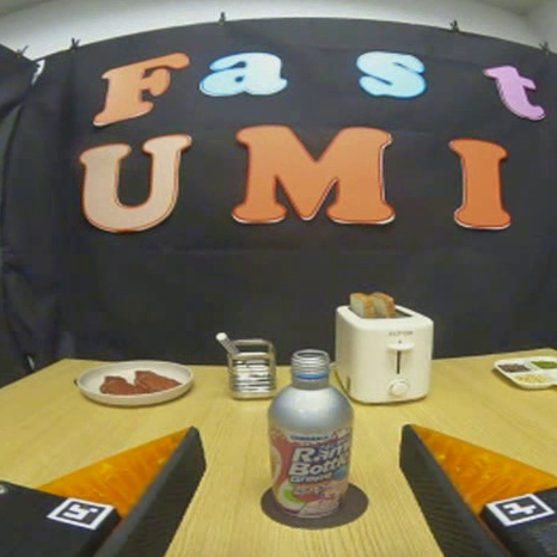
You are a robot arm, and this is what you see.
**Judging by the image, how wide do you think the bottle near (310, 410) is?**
about 65 mm

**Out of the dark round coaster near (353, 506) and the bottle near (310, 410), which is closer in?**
the bottle

